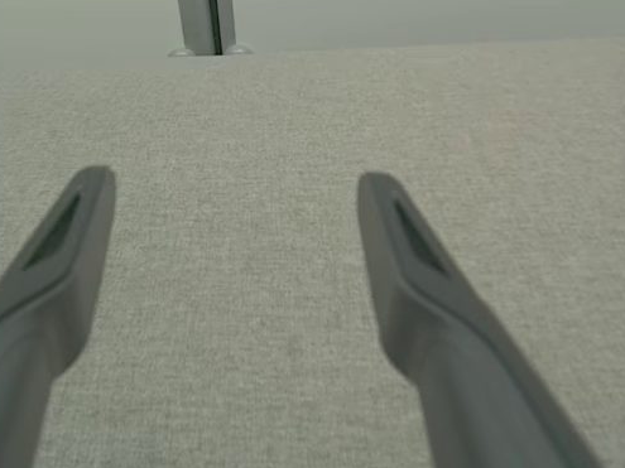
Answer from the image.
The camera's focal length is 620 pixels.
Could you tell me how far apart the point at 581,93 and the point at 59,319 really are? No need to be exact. Straight line: 35 cm.
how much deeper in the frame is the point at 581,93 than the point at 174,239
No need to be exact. Just about 10 cm.
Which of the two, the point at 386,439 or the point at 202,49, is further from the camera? Farther: the point at 202,49
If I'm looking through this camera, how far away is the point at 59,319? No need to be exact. About 8 cm.
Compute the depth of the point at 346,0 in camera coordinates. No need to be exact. The depth is 68 cm.
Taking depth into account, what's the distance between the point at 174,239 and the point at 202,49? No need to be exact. About 52 cm apart.
